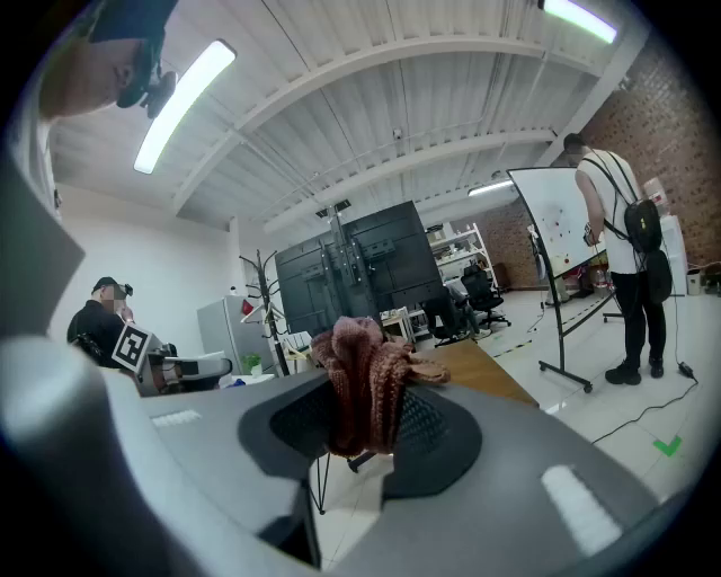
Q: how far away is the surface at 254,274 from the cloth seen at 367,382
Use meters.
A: distance from the cloth seen at 367,382 to the surface at 254,274 is roughly 2.80 m
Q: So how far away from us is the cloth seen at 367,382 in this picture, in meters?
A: The range from the camera to the cloth seen at 367,382 is 0.09 m.
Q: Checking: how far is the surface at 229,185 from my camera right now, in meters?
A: In camera coordinates, the surface at 229,185 has a depth of 1.66 m.
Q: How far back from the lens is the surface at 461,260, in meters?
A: Measured from the camera, the surface at 461,260 is 3.46 m away.
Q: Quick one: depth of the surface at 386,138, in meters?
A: The surface at 386,138 lies at roughly 1.71 m from the camera.
